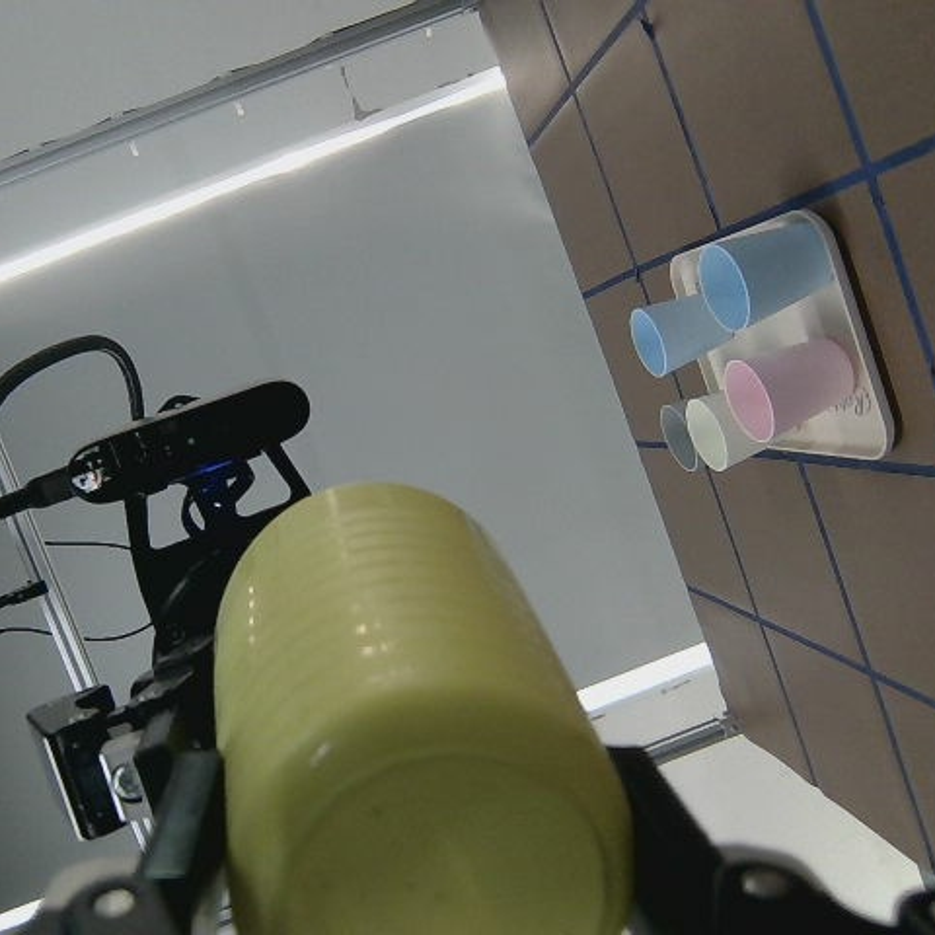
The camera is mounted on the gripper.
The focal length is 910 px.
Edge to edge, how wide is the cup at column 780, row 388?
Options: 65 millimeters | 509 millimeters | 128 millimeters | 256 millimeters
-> 65 millimeters
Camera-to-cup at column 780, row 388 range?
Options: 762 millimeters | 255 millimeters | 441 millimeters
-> 762 millimeters
